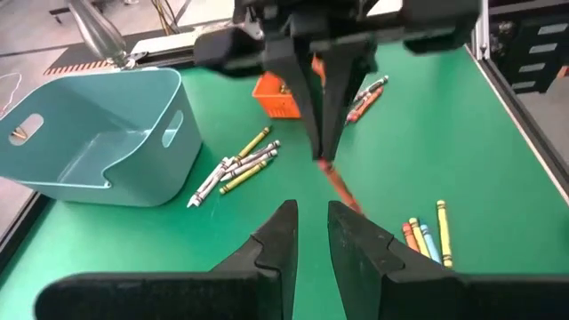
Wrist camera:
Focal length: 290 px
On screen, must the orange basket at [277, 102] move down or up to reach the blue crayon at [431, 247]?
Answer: Down.
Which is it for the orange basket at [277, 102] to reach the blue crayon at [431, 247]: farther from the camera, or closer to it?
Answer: Closer.
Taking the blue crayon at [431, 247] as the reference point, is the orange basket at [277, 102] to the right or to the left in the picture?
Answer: Left.
